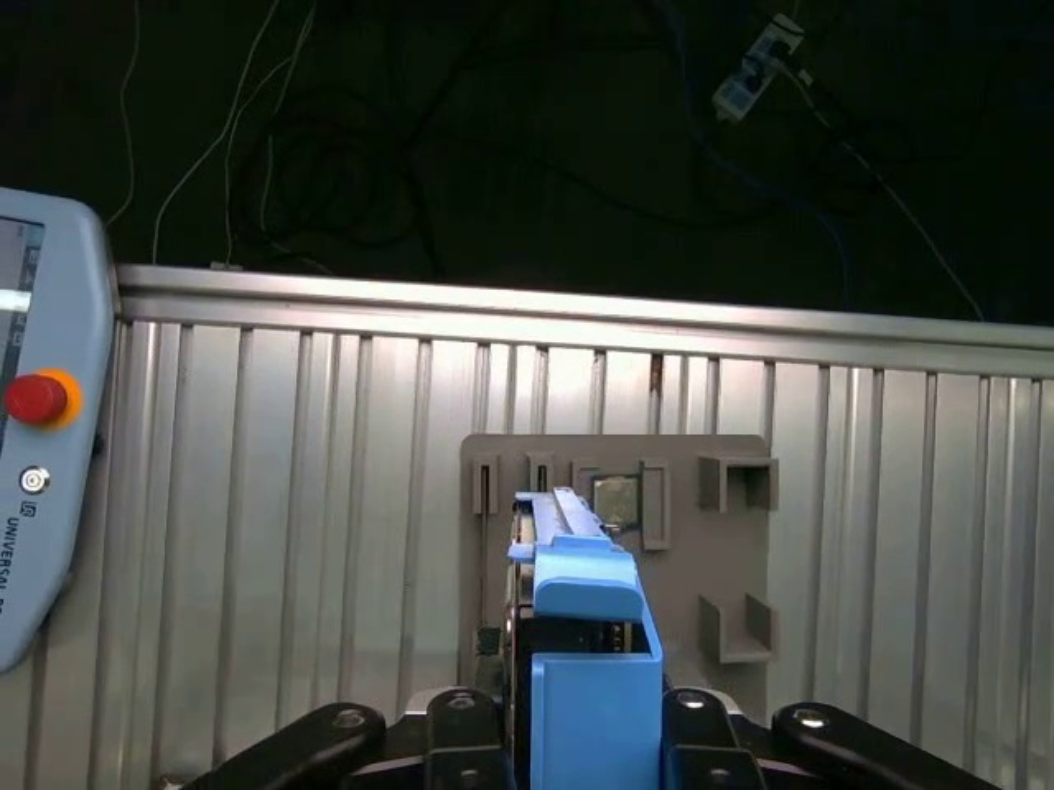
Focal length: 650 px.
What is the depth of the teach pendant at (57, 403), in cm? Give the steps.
Real span ≈ 24.8 cm
Endpoints: (57, 198), (57, 598)
Span in the image = 598 − 198 = 400 px
Distance from the camera = focal length × real span / span in the image = 650 × 24.8 / 400 = 40.3 cm
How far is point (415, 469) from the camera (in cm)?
44.1
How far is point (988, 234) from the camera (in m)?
1.339
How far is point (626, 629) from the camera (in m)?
0.116
